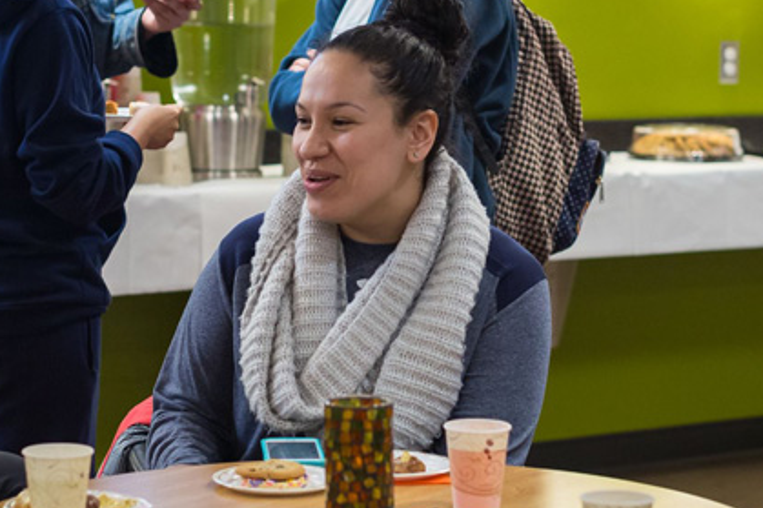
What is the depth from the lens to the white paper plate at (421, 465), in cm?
215.6
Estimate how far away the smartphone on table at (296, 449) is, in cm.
221.9
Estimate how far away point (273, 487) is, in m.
2.094
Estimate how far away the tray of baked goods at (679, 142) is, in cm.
489.8
